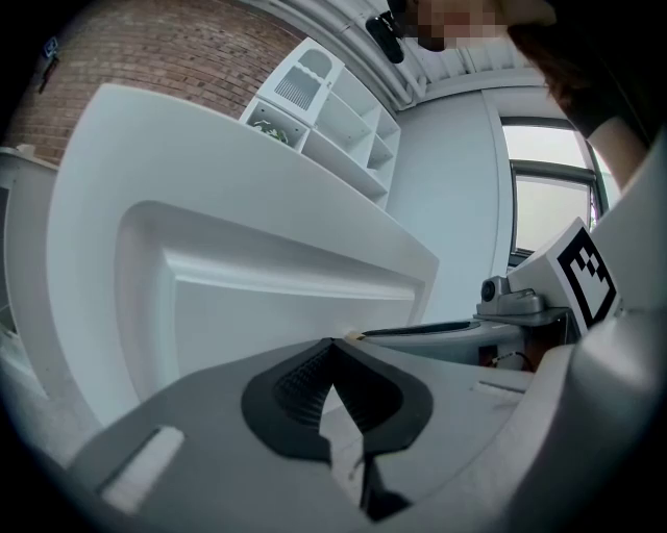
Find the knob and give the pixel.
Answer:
(354, 336)

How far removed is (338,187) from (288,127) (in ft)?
2.68

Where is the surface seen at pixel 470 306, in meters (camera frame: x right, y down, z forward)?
(0.919, 0.288, 0.837)

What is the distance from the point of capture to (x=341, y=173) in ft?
3.27

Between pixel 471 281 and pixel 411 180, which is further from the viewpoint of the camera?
pixel 411 180

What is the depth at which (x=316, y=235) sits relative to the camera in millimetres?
102

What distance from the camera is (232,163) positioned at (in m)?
0.07

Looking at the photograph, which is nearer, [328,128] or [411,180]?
[328,128]

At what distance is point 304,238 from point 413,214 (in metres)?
1.41

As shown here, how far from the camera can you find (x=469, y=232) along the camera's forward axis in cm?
90.8

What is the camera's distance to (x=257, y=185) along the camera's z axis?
2.98 inches

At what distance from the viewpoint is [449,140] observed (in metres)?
1.03

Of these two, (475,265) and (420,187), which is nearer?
(475,265)

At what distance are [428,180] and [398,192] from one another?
300 millimetres

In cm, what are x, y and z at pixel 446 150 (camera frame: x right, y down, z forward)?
(103.0, -102.9, 105.8)

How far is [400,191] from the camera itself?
1366 mm

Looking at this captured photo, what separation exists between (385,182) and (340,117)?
0.56 meters

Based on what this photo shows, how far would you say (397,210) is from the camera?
136.3 cm
